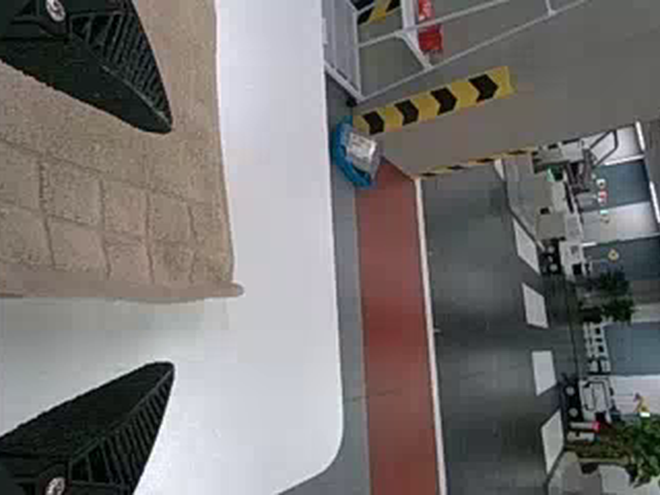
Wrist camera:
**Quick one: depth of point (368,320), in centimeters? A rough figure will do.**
It's roughly 216 centimeters from the lens.

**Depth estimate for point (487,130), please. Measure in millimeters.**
About 2315 millimeters from the camera.

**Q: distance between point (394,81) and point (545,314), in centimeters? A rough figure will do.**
It comes to 641 centimeters.

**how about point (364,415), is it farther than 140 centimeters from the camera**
Yes.

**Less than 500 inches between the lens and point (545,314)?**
Yes.

